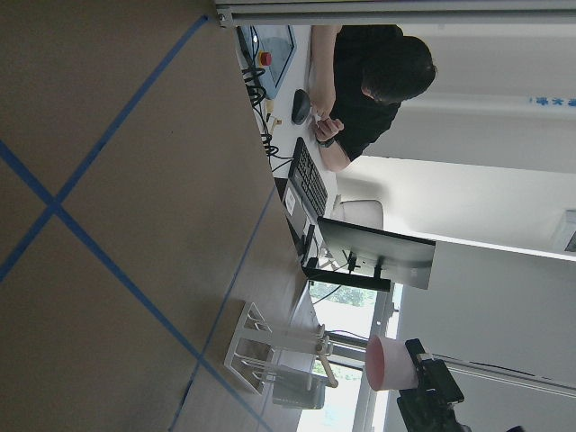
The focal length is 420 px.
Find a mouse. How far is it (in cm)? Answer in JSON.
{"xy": [301, 107], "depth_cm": 125.0}
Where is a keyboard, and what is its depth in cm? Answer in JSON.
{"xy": [304, 177], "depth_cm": 138.8}
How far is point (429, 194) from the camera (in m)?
2.596
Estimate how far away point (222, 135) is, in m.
0.674
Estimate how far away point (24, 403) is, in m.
0.387
